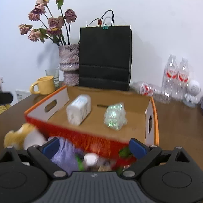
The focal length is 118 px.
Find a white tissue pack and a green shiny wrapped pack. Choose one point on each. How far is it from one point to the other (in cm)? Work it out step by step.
White tissue pack: at (78, 111), depth ≈ 32.4 cm
Green shiny wrapped pack: at (114, 116), depth ≈ 30.8 cm
Gap in the image plane ≈ 9.7 cm
Depth gap = 32.4 − 30.8 = 1.6 cm
Distance = √(gap in the image plane² + depth gap²) = √(9.7² + 1.6²) = 9.8 cm
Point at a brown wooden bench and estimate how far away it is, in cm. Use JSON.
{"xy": [181, 132], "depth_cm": 30.6}
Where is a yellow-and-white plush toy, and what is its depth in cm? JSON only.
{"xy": [22, 137], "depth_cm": 23.2}
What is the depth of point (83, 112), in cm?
34.9
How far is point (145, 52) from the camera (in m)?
0.504
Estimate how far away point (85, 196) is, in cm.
4.1
